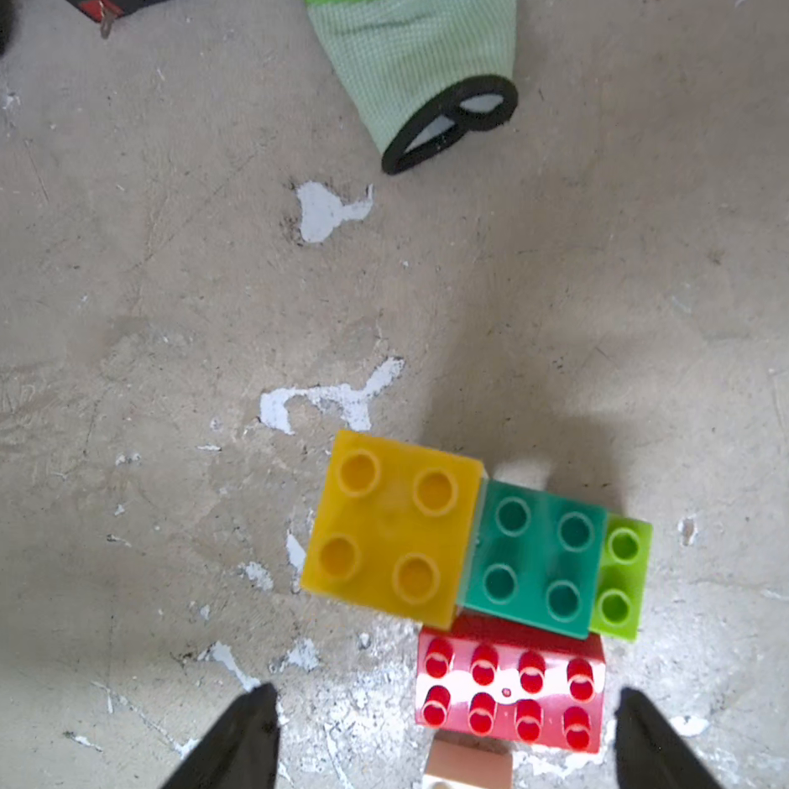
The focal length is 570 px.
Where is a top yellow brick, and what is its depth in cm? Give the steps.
Position in the image: (385, 559)
Edge pixels: (317, 510), (468, 546)
Size in pixels = √((468 - 317)² + (546 - 510)²) = 155 px
True size ≈ 3.2 cm
Distance = focal length × true size / size in pixels = 570 × 3.2 / 155 = 11.8 cm
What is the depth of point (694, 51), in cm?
18.6
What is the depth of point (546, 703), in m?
0.192
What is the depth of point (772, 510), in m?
0.192
